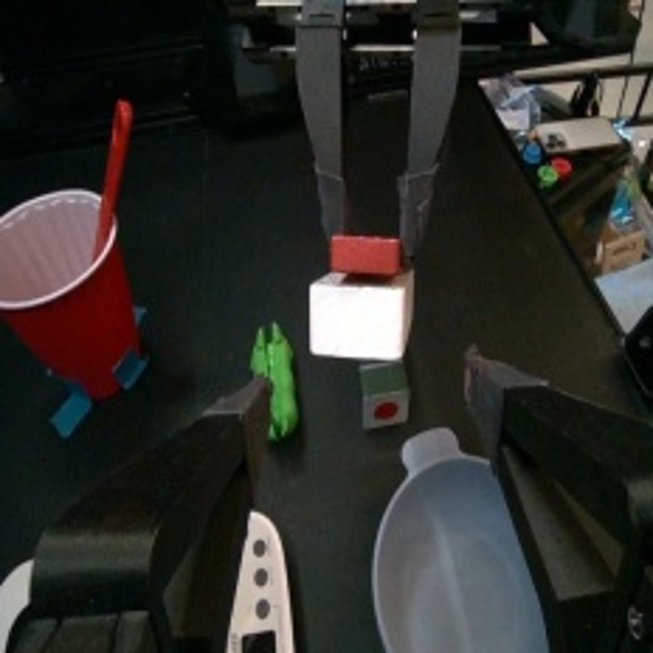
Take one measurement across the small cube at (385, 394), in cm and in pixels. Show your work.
Actual span: about 3.5 cm
Edge pixels: (365, 396), (410, 393)
Apparent span = sqrt((410 - 365)^2 + (396 - 393)^2) = 45 px
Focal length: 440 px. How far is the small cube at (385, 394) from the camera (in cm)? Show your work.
Depth = focal length * actual span / apparent span = 440 * 3.5 / 45 = 34.2 cm
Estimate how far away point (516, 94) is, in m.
1.00
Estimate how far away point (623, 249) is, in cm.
134.1
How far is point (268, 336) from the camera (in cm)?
40.4
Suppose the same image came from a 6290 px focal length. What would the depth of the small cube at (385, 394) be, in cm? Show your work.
Depth = focal length * actual span / apparent span = 6290 * 3.5 / 45 = 489.2 cm
